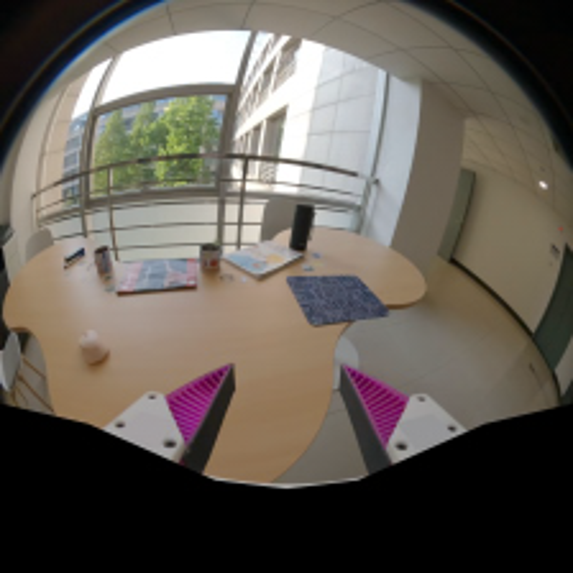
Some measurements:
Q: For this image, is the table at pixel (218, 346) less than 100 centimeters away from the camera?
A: Yes.
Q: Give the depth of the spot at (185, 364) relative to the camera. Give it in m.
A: 0.418 meters.
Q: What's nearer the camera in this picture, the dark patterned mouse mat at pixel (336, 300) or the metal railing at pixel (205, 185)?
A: The dark patterned mouse mat.
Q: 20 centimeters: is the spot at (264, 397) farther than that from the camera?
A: Yes.
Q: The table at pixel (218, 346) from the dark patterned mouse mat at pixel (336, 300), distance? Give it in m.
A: 0.397 meters.
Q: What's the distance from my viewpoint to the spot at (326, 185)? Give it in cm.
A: 217.4 centimeters.
